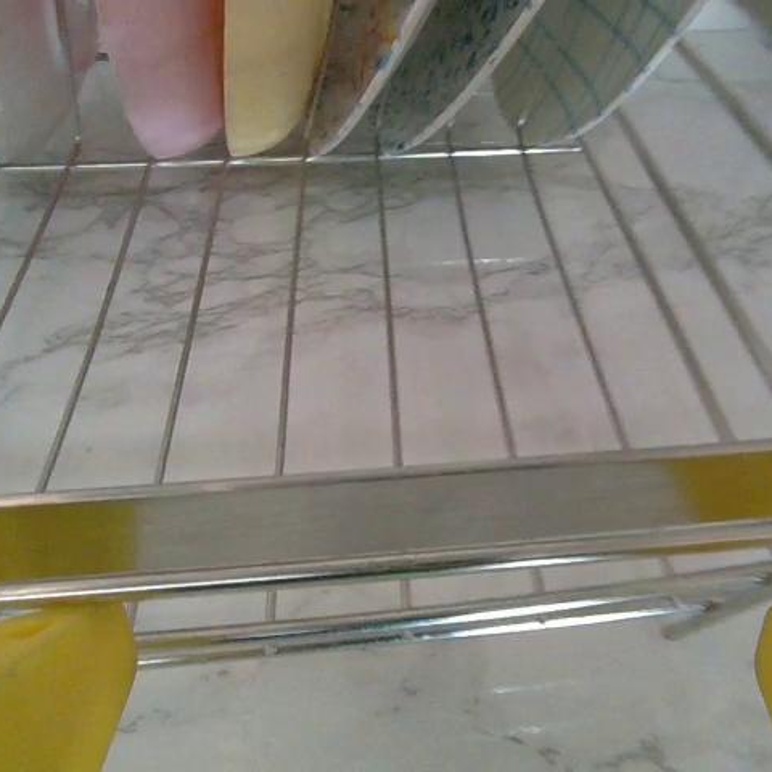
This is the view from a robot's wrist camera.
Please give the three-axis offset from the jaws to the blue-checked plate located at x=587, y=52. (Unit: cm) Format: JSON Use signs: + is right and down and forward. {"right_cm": 5.2, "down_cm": -8.9, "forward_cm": 19.7}
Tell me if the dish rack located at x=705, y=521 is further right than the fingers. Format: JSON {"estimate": true}
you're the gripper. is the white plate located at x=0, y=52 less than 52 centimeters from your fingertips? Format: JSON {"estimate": true}
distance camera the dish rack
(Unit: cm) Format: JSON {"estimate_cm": 8.1}
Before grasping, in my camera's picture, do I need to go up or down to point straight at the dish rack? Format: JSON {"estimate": "up"}
